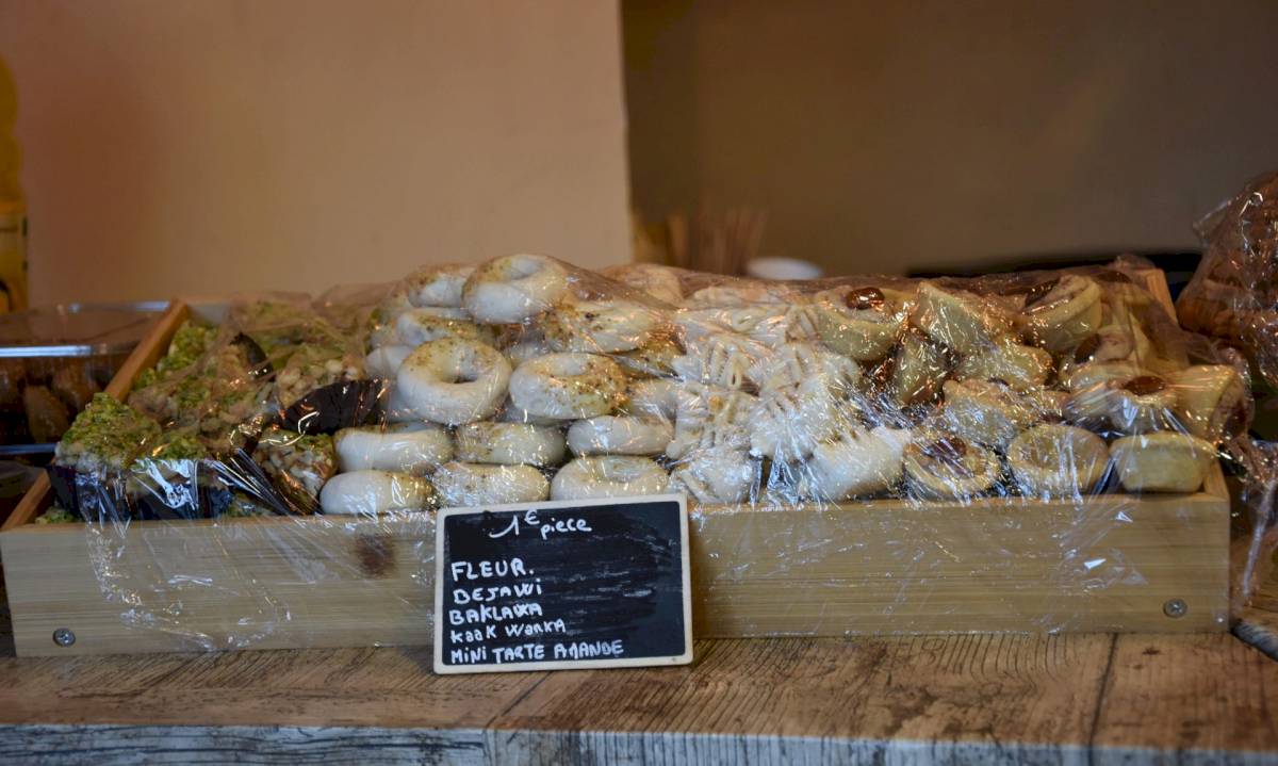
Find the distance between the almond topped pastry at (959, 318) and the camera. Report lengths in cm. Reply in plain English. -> The distance between the lens and the almond topped pastry at (959, 318) is 77.4 cm.
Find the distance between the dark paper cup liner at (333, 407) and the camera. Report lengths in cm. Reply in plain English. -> The distance between the lens and the dark paper cup liner at (333, 407) is 80.3 cm.
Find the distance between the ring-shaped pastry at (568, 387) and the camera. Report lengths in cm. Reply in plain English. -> The distance between the lens and the ring-shaped pastry at (568, 387) is 77.0 cm.
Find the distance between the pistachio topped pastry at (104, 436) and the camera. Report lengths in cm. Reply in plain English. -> The distance between the lens and the pistachio topped pastry at (104, 436) is 79.8 cm.
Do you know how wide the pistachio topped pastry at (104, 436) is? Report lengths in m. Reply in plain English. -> The pistachio topped pastry at (104, 436) measures 0.047 m across.
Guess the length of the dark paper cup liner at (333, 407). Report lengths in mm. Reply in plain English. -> The overall length of the dark paper cup liner at (333, 407) works out to 48 mm.
